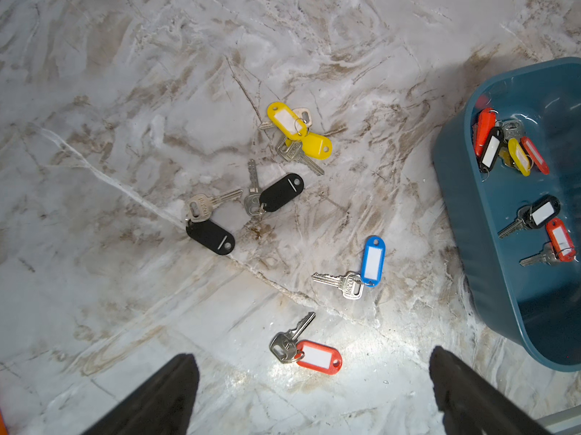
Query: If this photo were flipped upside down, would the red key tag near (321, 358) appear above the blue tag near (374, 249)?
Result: yes
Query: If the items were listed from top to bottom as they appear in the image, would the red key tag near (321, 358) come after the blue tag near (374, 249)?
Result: yes
